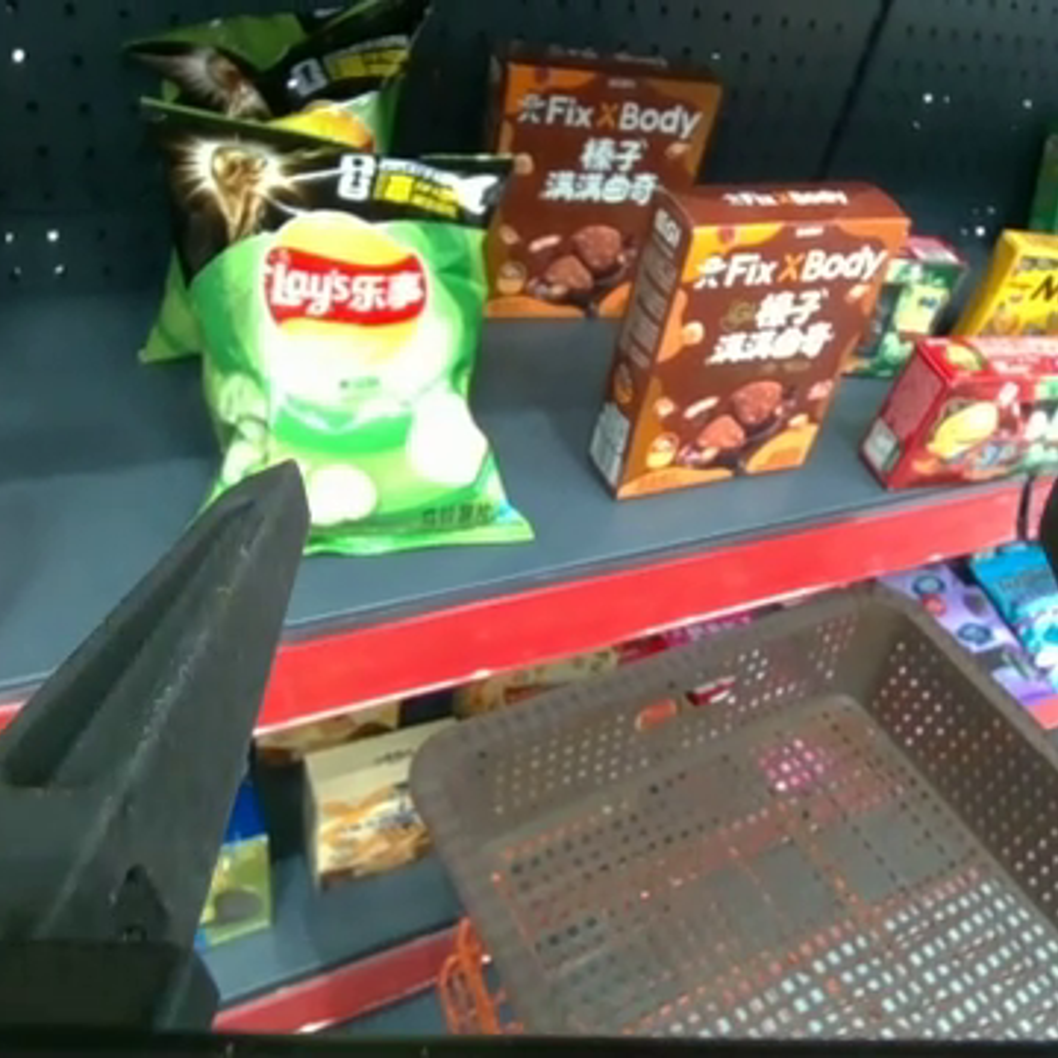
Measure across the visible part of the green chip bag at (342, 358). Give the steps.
Physical size ≈ 19.4 cm
Edges: (331, 150), (353, 555)
Size in pixels = √((353 − 331)² + (555 − 150)²) = 406 px
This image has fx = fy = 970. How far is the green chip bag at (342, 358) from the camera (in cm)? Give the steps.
Distance from the camera = focal length × physical size ÷ size in pixels = 970 × 19.4 ÷ 406 = 46.3 cm
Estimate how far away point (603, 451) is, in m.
0.553
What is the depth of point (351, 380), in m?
0.449
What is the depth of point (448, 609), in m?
0.479
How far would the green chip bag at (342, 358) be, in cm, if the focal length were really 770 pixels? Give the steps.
Distance from the camera = focal length × physical size ÷ size in pixels = 770 × 19.4 ÷ 406 = 36.8 cm
